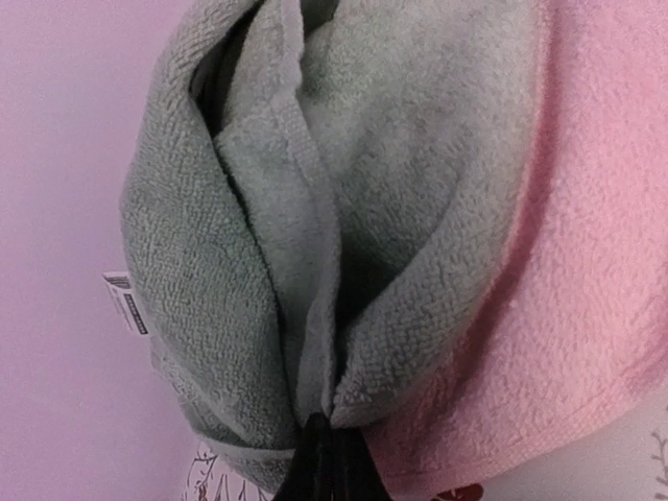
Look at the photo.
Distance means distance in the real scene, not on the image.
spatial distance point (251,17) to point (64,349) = 19.5 centimetres
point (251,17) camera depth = 9.0 centimetres
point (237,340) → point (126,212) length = 5.1 centimetres
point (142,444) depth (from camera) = 19.8 centimetres
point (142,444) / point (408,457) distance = 20.9 centimetres
